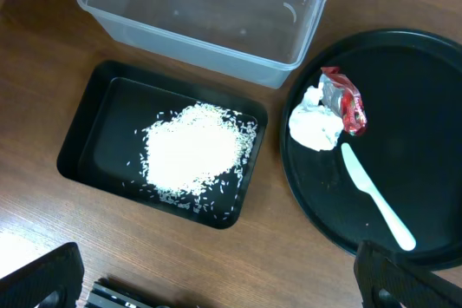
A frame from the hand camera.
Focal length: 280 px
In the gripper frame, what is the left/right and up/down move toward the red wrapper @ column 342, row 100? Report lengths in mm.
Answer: You'd move 171 mm to the right and 30 mm down.
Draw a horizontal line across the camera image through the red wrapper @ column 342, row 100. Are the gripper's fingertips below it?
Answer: Yes.
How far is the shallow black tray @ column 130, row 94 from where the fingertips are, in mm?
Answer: Approximately 405 mm.
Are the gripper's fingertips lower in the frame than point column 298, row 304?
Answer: No.
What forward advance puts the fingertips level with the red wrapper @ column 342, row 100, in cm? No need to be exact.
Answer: Around 32 cm to go.
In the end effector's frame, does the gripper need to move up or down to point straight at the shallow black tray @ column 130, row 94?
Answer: You'd move down.
